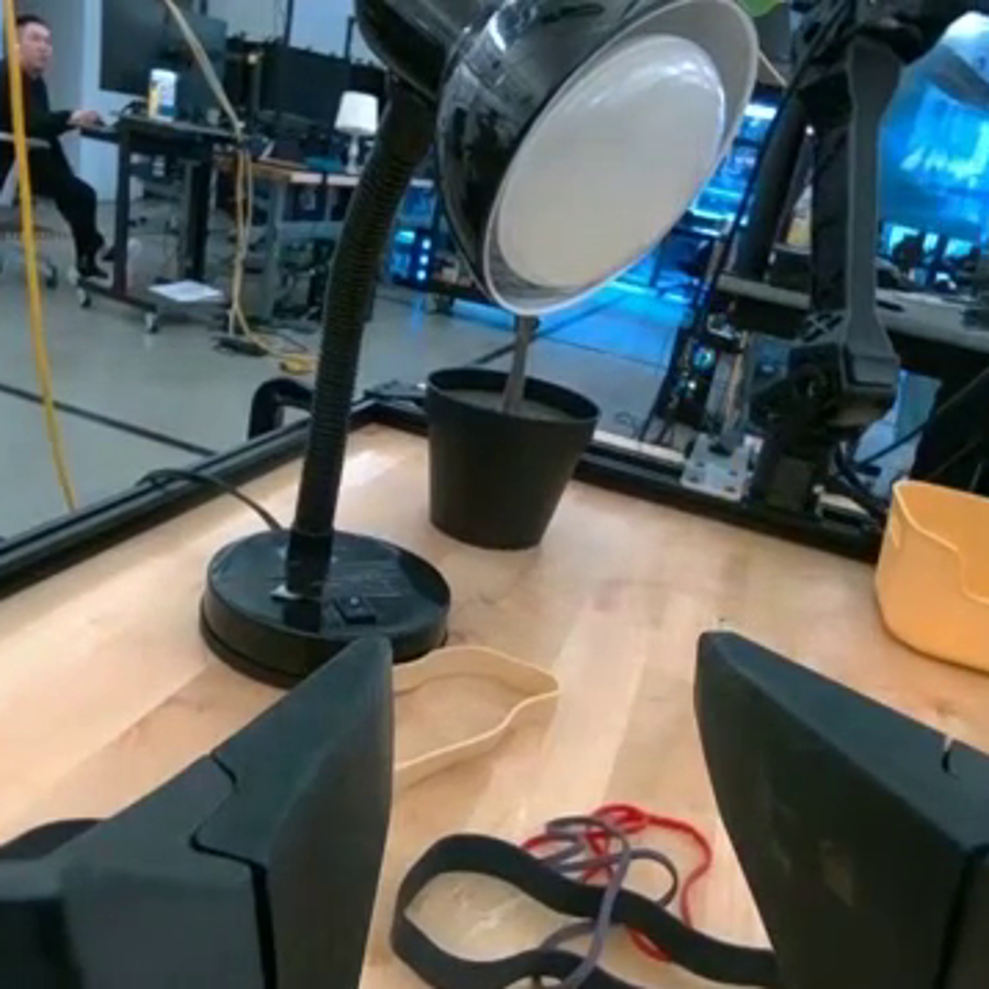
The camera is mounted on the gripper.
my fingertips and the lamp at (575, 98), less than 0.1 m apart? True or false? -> false
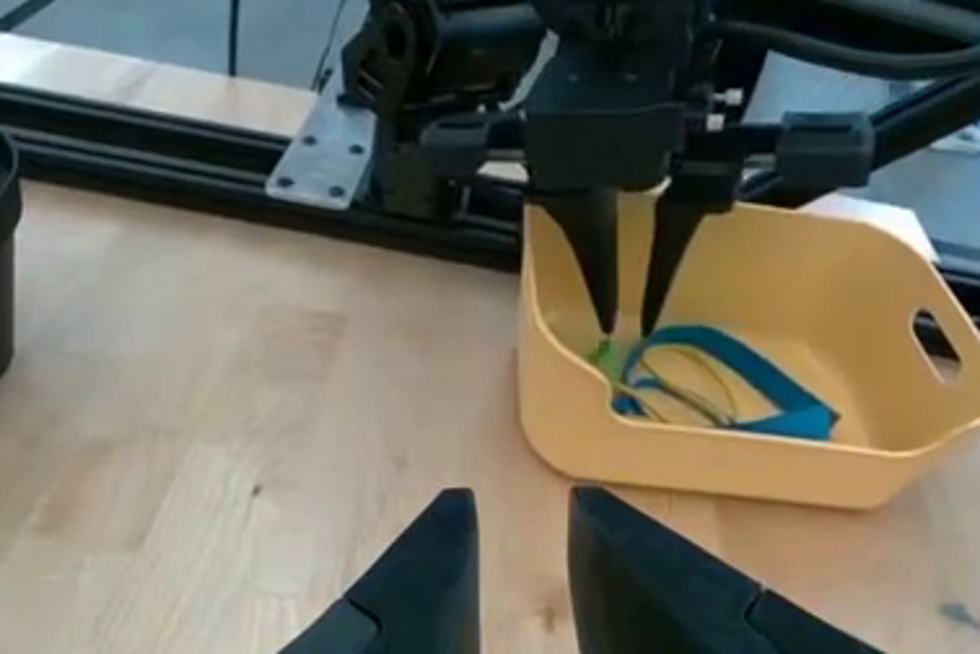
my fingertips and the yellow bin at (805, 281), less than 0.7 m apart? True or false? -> true
